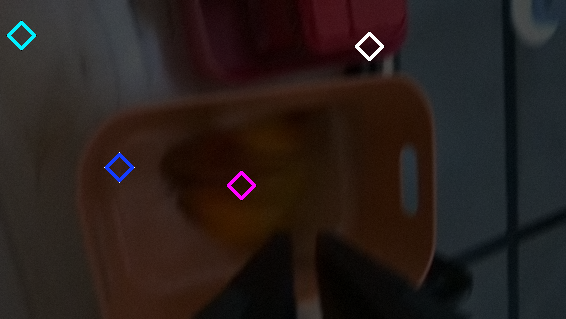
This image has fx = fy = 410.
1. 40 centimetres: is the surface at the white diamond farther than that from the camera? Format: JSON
{"value": false}
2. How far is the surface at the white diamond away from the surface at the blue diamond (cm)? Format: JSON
{"value_cm": 15.7}
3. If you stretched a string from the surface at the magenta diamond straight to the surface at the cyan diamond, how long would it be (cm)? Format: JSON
{"value_cm": 14.5}
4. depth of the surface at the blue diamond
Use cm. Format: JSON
{"value_cm": 23.7}
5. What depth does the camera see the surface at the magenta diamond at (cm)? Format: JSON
{"value_cm": 25.9}
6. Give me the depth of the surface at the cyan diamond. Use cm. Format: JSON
{"value_cm": 21.0}
